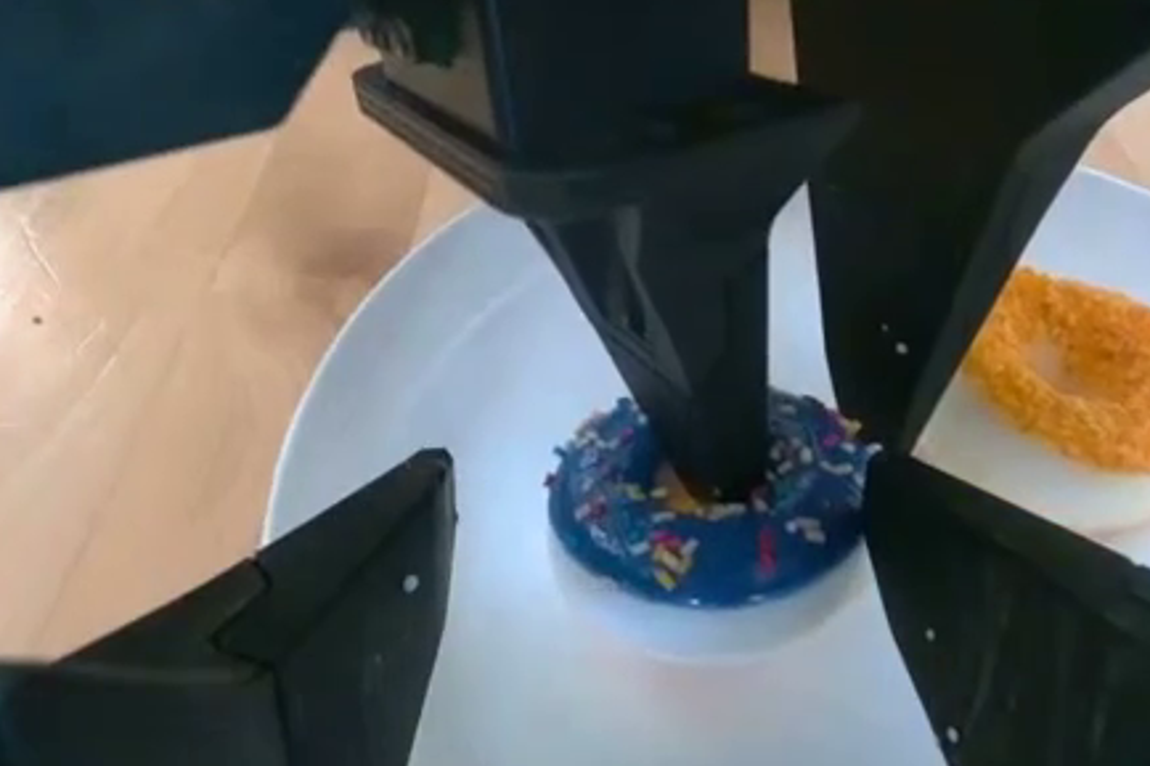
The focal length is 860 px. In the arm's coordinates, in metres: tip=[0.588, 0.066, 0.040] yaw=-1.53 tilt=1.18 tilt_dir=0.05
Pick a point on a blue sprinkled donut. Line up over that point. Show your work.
Blue sprinkled donut: at (624, 539)
Going straight down, the gripper lands at: (652, 511)
Error right in the picture ≈ -0.004 m
Error up in the picture ≈ -0.001 m
Picture right, in the arm's axes = (cos(yaw), sin(yaw)) = (cos(-1.53), sin(-1.53)) = (0.041, -0.999)
Picture up, in the arm's axes = (-sin(yaw), cos(yaw)) = (0.999, 0.041)
Move = error right × picture right + error up × picture up = -0.004 × (0.041, -0.999) + (-0.001) × (0.999, 0.041) = (-0.001, 0.004) m
New position = tip + move = (0.588, 0.066) + (-0.001, 0.004) = (0.587, 0.070) m
Distance to move = √((-0.001)² + 0.004²) = 0.004 m
Already lined up (within 0.02 m)? 0.004 < 0.02, so yes
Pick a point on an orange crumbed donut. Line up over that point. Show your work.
Orange crumbed donut: at (1087, 380)
Going straight down, the gripper lands at: (652, 511)
Error right in the picture ≈ 0.074 m
Error up in the picture ≈ 0.035 m
Picture right, in the arm's axes = (cos(yaw), sin(yaw)) = (cos(-1.53), sin(-1.53)) = (0.041, -0.999)
Picture up, in the arm's axes = (-sin(yaw), cos(yaw)) = (0.999, 0.041)
Move = error right × picture right + error up × picture up = 0.074 × (0.041, -0.999) + 0.035 × (0.999, 0.041) = (0.038, -0.072) m
New position = tip + move = (0.588, 0.066) + (0.038, -0.072) = (0.626, -0.006) m
Distance to move = √(0.038² + (-0.072)²) = 0.081 m
Already lined up (within 0.02 m)? 0.081 ≥ 0.02, so no
